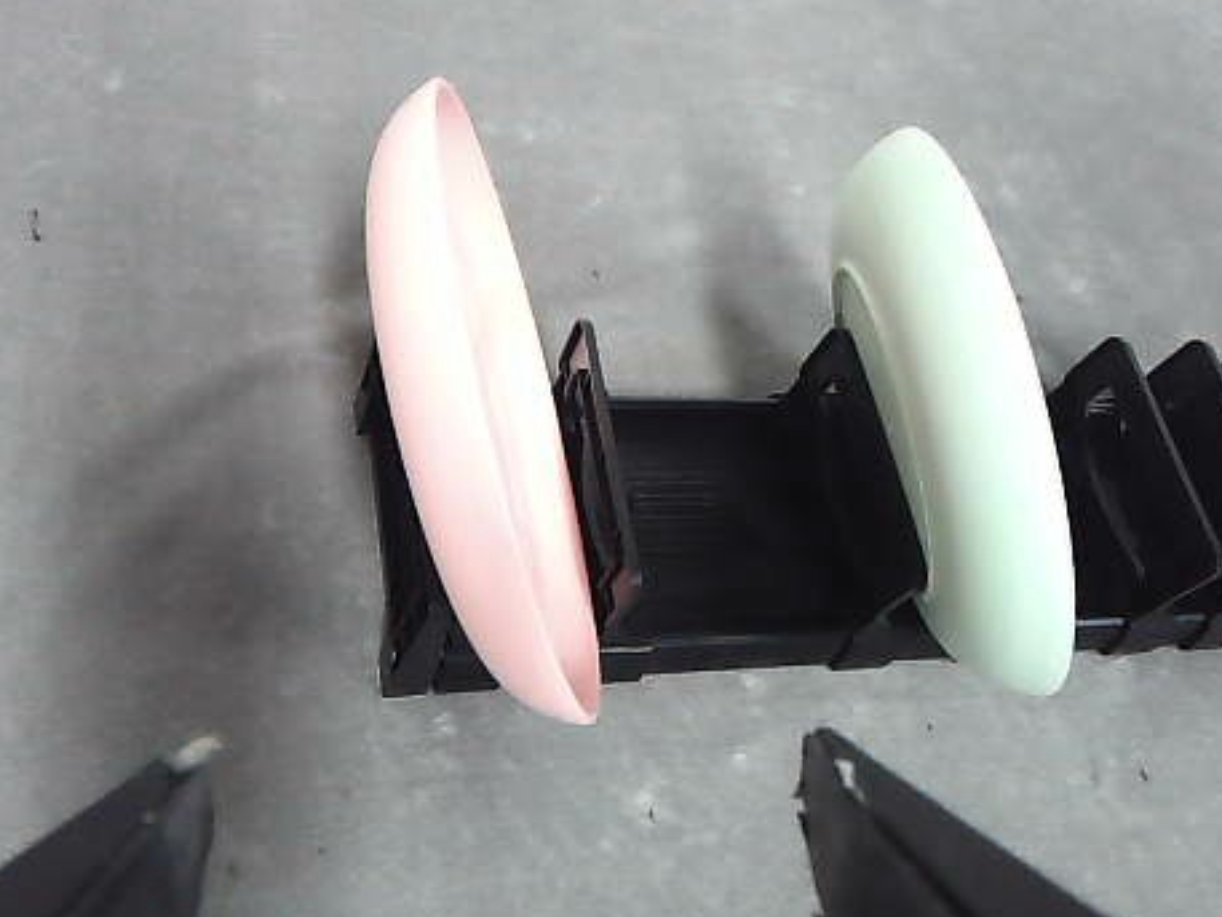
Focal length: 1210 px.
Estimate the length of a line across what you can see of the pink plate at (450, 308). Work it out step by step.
Real size: about 16.5 cm
Edge pixels: (406, 103), (537, 709)
Size in pixels = sqrt((537 - 406)^2 + (709 - 103)^2) = 620 px
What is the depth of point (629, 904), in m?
0.416
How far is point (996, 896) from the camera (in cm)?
8.8
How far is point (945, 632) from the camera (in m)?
0.408
